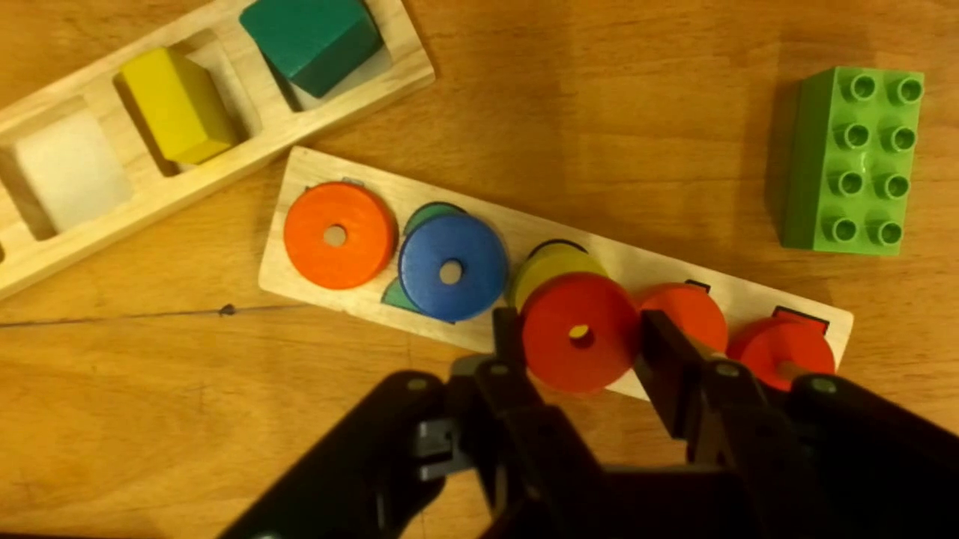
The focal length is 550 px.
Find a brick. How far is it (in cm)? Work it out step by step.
Position in the image: (858, 160)
Edges: (832, 252), (858, 67)
Size in the image = √((858 - 832)² + (252 - 67)²) = 187 px
True size ≈ 6.3 cm
Depth = focal length × true size / size in the image = 550 × 6.3 / 187 = 18.5 cm
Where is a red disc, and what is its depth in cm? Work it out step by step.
Position in the image: (579, 309)
Edges: (580, 273), (580, 392)
Size in the image = 392 - 273 = 119 px
True size ≈ 3.5 cm
Depth = focal length × true size / size in the image = 550 × 3.5 / 119 = 16.2 cm
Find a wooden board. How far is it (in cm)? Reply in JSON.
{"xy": [629, 265], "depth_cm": 20.8}
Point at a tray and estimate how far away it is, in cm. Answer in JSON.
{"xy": [150, 203], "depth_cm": 19.4}
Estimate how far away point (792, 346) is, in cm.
19.9
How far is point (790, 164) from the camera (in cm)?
21.0
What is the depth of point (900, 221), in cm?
19.3
